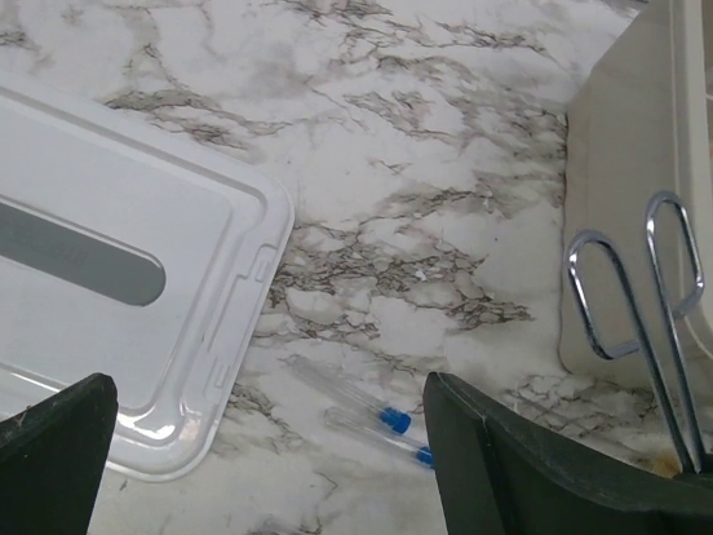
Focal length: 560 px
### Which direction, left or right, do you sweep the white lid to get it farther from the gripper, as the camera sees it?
left

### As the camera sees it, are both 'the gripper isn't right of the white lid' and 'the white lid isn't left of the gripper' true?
no

